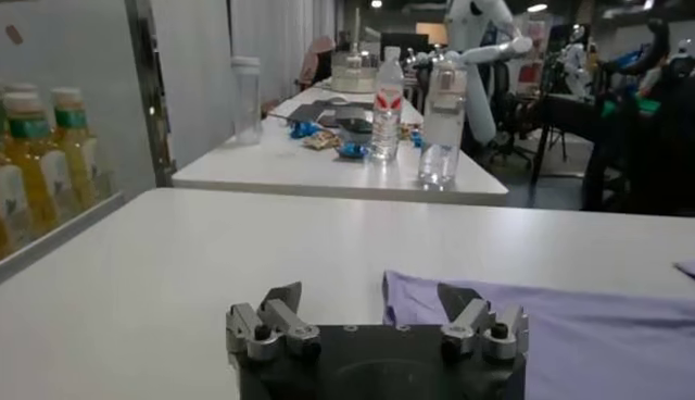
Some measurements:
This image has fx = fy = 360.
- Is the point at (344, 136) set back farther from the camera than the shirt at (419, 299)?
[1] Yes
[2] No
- [1] Yes
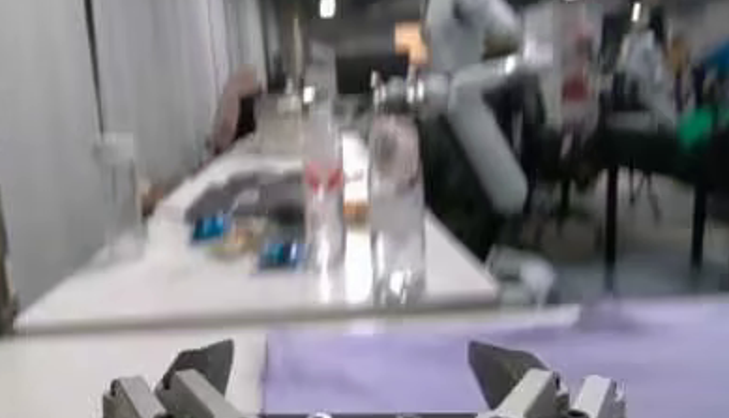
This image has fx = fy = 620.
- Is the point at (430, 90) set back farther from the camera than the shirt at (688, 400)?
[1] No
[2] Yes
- [2] Yes
